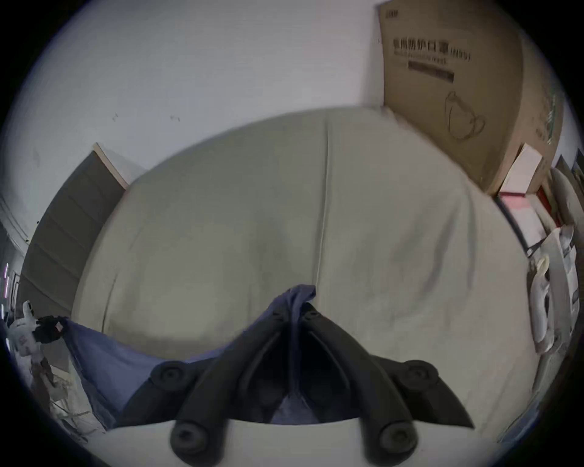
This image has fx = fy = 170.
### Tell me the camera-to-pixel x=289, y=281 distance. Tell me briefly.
The camera is 21.0 cm from pixel x=289, y=281.

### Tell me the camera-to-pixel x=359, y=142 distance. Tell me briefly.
The camera is 37.0 cm from pixel x=359, y=142.

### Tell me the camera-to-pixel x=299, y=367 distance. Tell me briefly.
The camera is 8.2 cm from pixel x=299, y=367.

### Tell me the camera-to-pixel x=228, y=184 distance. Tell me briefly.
The camera is 36.5 cm from pixel x=228, y=184.

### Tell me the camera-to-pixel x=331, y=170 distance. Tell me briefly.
The camera is 31.8 cm from pixel x=331, y=170.

